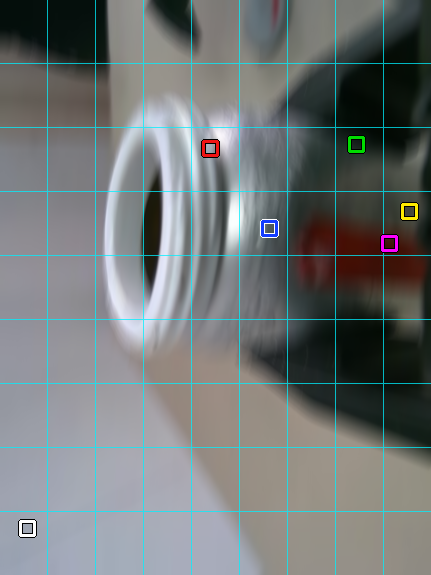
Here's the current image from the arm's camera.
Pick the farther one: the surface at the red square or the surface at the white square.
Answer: surface at the white square
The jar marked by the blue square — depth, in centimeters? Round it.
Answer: 5
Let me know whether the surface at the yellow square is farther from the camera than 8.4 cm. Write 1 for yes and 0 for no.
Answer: 0
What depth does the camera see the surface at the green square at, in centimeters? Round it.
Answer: 6
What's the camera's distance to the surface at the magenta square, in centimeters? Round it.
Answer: 6
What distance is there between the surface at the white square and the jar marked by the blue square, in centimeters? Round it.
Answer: 65
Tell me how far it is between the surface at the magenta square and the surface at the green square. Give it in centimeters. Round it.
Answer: 2
